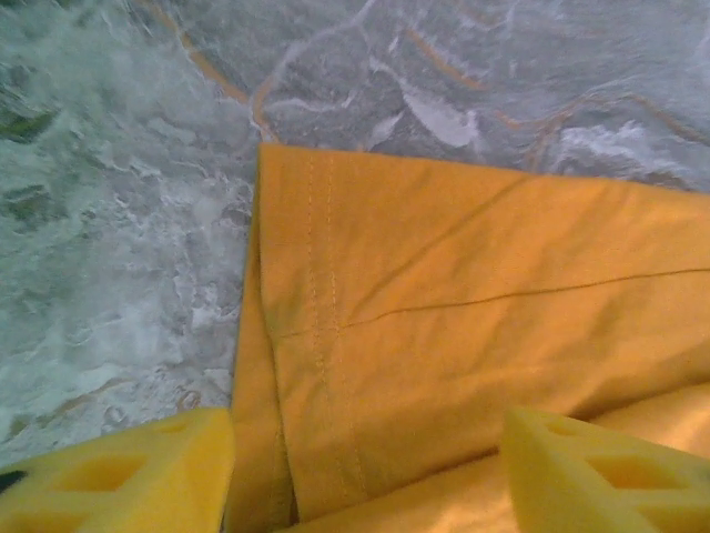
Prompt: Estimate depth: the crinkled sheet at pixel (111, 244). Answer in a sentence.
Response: The distance between the lens and the crinkled sheet at pixel (111, 244) is 0.125 m.

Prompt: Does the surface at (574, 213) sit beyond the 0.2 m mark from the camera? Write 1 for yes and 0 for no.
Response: 0

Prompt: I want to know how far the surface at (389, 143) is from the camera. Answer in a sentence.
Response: The surface at (389, 143) appears at a camera distance of 0.141 m.

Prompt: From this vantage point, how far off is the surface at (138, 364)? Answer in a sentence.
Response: The image puts the surface at (138, 364) at a depth of 0.128 m.

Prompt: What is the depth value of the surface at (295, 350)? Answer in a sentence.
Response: From the lens, the surface at (295, 350) is about 0.137 m away.

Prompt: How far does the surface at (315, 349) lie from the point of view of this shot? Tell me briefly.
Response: The surface at (315, 349) is at a depth of 0.138 m.

